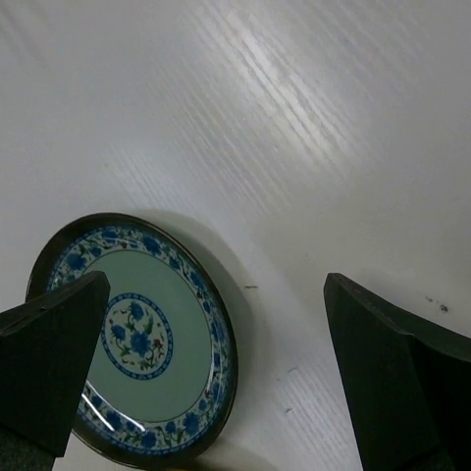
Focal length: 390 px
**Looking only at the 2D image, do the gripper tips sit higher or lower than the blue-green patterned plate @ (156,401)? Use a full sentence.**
In the 2D image, the gripper tips appear higher than the blue-green patterned plate @ (156,401).

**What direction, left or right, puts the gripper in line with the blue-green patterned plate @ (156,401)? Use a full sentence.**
For alignment with the blue-green patterned plate @ (156,401), the direction of travel is left.

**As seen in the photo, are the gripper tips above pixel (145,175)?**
No.

